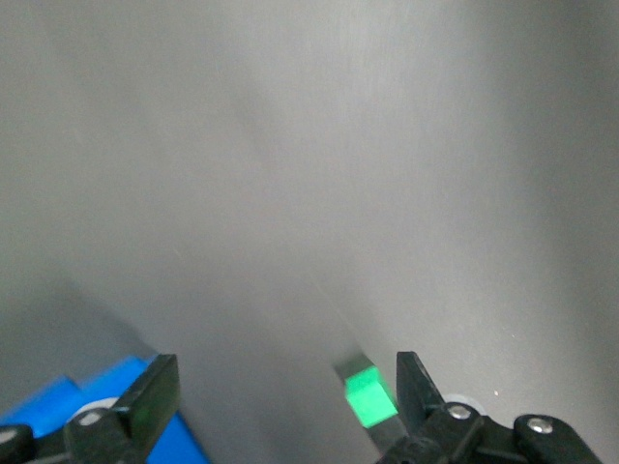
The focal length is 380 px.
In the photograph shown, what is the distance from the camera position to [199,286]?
38.1cm

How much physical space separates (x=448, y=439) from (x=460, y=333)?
29.2 cm

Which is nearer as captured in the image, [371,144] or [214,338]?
[371,144]

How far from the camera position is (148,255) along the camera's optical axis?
0.381 metres

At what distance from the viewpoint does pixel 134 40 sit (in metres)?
0.350

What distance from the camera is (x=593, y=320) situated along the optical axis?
13.63 inches

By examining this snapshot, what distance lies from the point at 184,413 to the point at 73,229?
0.228 metres

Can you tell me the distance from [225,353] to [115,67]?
0.302 metres

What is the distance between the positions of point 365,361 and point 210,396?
0.170 meters

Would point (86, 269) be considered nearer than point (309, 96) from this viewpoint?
No

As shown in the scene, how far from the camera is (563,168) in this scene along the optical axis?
0.329 m

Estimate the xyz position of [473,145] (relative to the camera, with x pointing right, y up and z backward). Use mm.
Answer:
(144, 81, -334)

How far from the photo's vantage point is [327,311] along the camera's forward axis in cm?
37.2

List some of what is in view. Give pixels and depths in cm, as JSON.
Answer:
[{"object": "green cube", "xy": [370, 399], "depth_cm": 33.8}, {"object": "bin", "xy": [40, 412], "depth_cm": 29.7}]

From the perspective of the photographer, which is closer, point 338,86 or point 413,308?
point 338,86

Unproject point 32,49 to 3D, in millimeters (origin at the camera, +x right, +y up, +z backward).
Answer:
(-271, 181, -360)

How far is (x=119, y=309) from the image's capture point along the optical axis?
39.4 centimetres

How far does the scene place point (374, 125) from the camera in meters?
0.340
